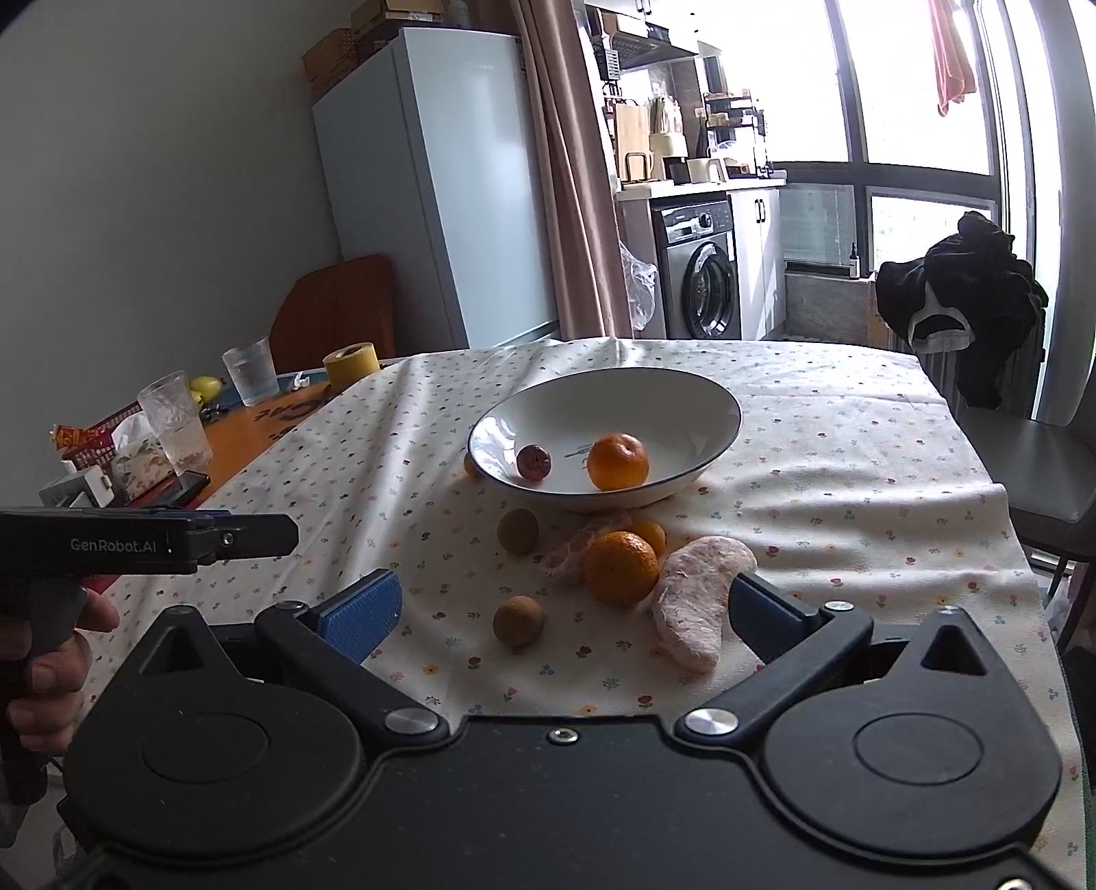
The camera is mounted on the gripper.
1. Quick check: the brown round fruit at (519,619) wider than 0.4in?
Yes.
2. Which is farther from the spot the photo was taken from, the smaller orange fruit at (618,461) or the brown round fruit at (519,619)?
The smaller orange fruit.
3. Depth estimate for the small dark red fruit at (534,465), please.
37.8cm.
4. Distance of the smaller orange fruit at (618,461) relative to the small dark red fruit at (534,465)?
7.1cm.
